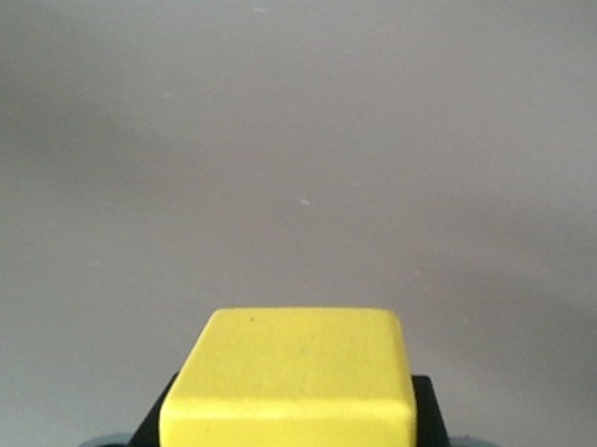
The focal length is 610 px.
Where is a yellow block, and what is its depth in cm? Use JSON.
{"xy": [287, 413], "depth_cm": 11.6}
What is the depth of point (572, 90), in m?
0.416
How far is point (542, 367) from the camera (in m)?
0.467
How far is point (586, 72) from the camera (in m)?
0.412
